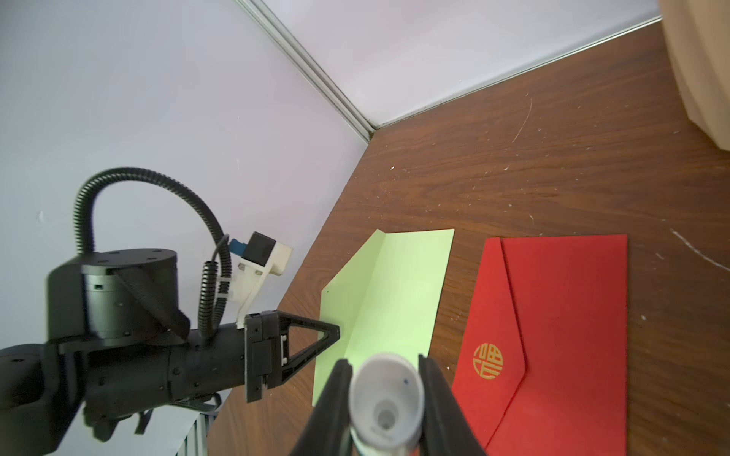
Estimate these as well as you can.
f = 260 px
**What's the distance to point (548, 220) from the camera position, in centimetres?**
25.5cm

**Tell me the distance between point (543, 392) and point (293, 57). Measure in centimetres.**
72.0cm

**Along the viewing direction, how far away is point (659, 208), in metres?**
0.198m

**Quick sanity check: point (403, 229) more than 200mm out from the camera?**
yes

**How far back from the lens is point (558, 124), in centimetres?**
30.7cm

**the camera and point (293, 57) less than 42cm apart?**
no

